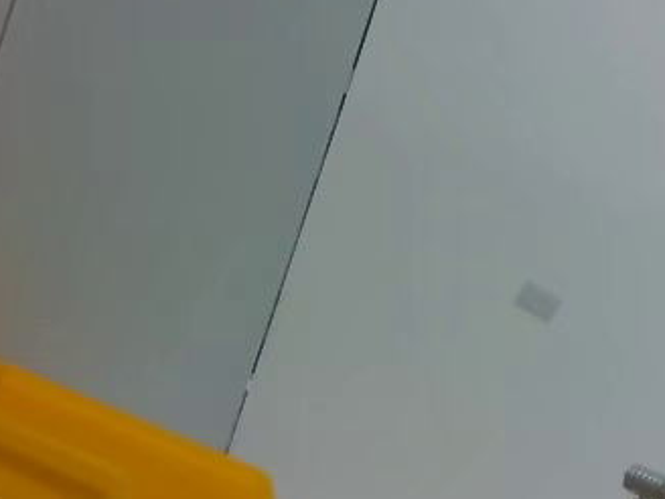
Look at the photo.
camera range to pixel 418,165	98 centimetres.
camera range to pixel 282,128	93 centimetres.
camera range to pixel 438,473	94 centimetres.
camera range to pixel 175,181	82 centimetres.
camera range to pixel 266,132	91 centimetres.
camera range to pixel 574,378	91 centimetres.
